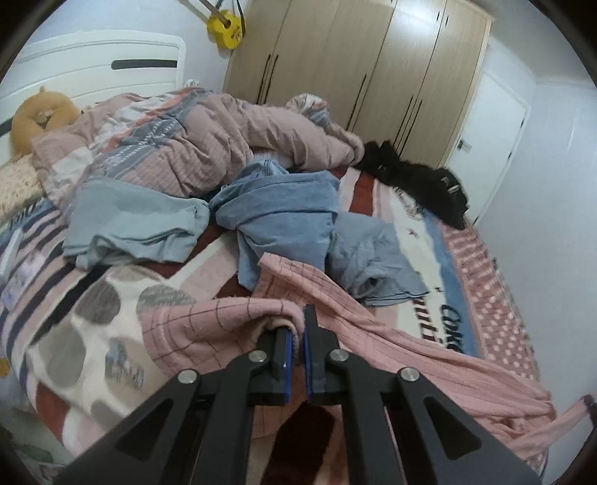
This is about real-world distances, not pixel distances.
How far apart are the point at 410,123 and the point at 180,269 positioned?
1.981 metres

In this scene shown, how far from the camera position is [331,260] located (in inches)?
13.69

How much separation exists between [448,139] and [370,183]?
4.418ft

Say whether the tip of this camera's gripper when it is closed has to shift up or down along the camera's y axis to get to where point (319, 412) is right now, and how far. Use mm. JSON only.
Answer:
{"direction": "down", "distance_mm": 151}

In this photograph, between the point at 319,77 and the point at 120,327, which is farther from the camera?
the point at 319,77

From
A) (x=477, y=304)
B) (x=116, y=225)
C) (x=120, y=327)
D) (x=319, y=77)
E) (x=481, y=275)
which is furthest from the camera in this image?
(x=319, y=77)

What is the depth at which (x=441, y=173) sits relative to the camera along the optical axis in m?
0.807

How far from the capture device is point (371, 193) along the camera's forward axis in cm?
80.9

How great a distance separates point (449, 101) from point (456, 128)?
247mm

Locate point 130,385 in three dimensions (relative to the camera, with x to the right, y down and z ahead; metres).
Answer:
(-0.167, 0.134, 0.153)

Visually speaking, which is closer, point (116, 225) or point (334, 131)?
point (116, 225)

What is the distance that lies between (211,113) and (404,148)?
1.729 m

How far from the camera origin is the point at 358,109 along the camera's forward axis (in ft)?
5.203

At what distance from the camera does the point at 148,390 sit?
15.4 cm

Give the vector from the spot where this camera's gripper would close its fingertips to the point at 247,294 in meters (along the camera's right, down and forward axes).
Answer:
(-0.072, 0.029, 0.197)

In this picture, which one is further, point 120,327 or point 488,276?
point 488,276

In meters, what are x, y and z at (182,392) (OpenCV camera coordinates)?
(-0.036, 0.044, 0.055)

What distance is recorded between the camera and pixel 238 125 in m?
0.545

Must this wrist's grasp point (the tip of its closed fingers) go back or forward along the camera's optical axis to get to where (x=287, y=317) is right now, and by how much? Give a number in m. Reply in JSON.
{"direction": "back", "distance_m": 0.032}

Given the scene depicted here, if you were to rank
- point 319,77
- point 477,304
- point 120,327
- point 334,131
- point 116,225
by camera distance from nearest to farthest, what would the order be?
point 120,327 < point 116,225 < point 477,304 < point 334,131 < point 319,77

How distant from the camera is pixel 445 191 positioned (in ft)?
2.598

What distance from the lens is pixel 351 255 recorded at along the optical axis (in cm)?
33.2

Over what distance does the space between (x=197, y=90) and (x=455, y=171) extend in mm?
2666

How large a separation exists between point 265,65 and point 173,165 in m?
1.819

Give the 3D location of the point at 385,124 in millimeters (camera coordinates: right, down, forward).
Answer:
(737, -1058, 1599)

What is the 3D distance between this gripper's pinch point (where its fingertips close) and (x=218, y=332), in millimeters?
47

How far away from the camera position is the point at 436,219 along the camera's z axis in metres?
0.815
